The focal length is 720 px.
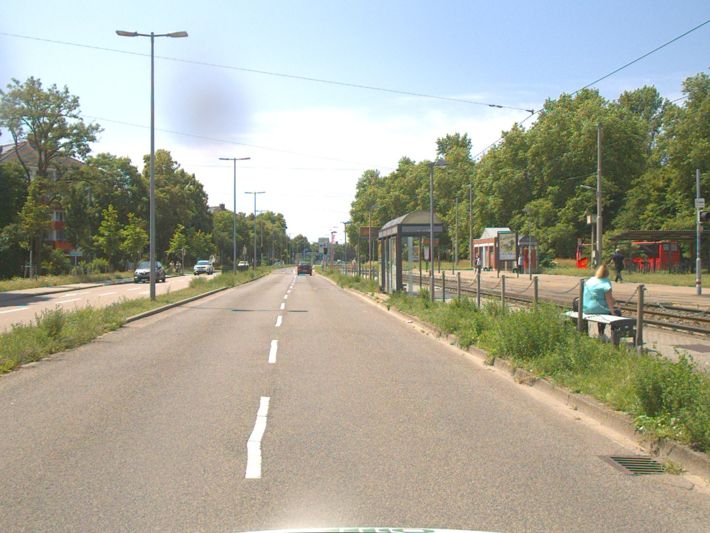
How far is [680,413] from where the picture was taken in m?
6.01

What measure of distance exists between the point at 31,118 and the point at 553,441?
5548 cm

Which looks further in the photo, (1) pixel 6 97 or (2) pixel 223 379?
(1) pixel 6 97

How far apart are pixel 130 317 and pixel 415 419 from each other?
459 inches

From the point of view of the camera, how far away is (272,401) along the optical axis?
25.9 ft

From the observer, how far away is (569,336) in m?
10.3

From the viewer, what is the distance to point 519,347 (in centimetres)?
1047

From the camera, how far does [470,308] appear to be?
51.5 ft

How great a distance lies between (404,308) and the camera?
67.3ft

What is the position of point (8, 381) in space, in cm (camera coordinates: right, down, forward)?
(-425, 134, 870)

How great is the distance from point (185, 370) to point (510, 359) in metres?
4.67

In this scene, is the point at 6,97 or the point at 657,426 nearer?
the point at 657,426

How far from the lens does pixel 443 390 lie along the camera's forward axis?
873 cm

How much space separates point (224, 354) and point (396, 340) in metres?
3.83

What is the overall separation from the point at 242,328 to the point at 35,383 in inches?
285

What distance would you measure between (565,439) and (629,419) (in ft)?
2.74

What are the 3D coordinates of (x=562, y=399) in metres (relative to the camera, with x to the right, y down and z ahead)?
(2.39, 1.46, 8.34)

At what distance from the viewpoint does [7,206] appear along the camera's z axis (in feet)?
173

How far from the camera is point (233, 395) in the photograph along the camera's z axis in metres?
8.18

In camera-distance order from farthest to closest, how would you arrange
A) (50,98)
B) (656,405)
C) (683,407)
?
1. (50,98)
2. (656,405)
3. (683,407)

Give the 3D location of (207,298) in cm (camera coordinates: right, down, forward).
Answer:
(-567, 117, 2755)

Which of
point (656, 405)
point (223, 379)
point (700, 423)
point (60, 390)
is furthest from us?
point (223, 379)

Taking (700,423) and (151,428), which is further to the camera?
(151,428)
